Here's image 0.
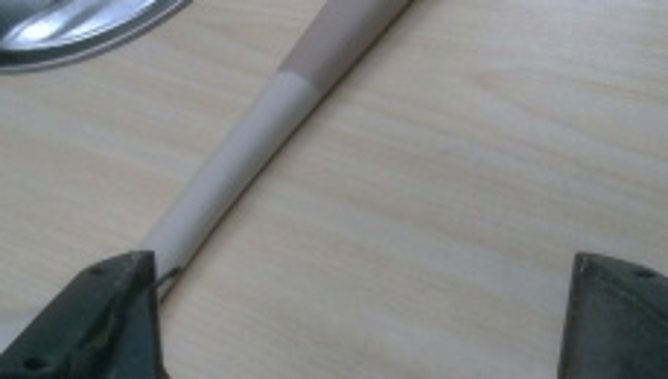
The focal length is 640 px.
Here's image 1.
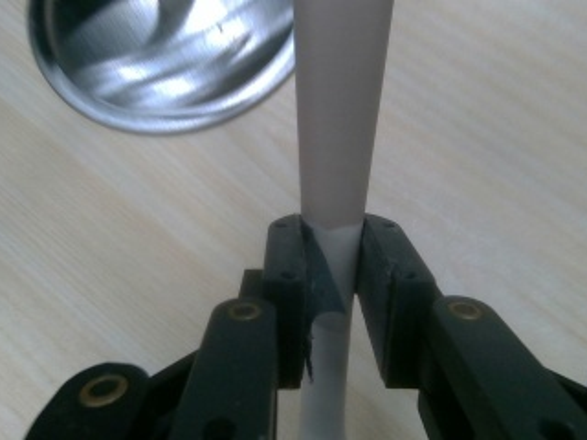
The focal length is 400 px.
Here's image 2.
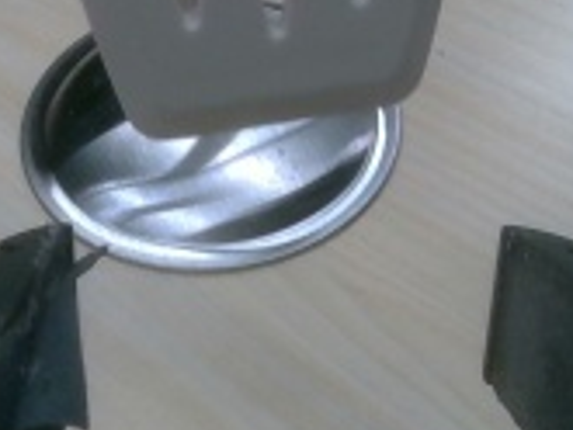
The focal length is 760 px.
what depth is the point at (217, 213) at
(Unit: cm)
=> approx. 26.7 cm
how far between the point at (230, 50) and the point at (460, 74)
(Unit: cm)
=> approx. 19.5 cm
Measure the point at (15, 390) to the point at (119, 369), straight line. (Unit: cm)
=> approx. 16.8 cm
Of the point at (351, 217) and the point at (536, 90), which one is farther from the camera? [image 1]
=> the point at (536, 90)
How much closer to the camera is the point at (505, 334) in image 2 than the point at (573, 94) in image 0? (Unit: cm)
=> 8.0 cm
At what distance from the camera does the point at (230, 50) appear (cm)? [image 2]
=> approx. 14.4 cm
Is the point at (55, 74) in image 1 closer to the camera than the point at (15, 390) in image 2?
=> nope
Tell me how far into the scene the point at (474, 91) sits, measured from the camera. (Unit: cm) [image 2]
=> approx. 31.3 cm
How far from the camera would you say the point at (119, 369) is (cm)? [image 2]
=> approx. 23.4 cm
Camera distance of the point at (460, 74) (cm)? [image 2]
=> approx. 31.9 cm
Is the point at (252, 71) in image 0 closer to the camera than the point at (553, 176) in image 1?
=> nope
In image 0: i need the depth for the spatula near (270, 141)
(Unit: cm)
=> approx. 18.4 cm
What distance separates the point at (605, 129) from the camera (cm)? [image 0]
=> approx. 17.4 cm
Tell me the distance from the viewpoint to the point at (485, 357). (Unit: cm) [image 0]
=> approx. 14.3 cm
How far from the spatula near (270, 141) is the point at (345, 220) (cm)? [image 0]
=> approx. 3.4 cm
